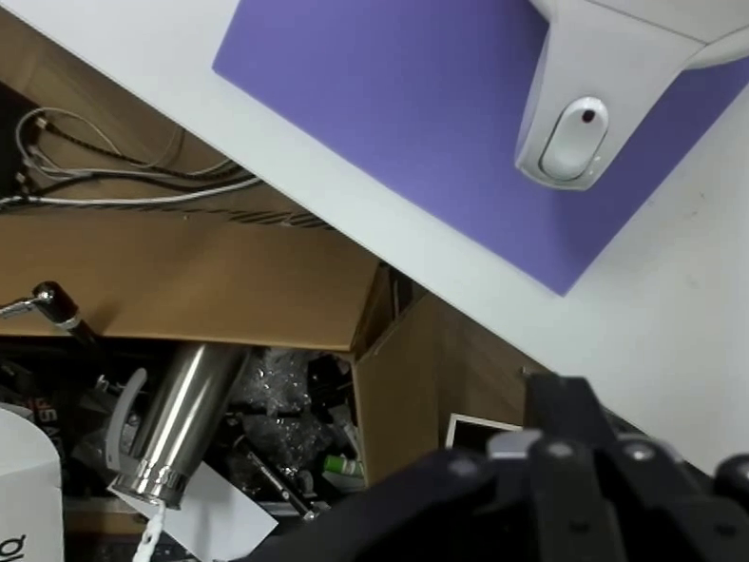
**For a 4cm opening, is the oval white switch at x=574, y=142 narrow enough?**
yes

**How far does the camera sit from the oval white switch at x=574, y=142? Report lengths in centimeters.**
about 24.0cm

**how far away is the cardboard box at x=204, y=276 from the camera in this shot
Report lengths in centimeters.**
about 90.2cm

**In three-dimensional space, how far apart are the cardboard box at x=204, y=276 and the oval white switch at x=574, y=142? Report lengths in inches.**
about 29.4in

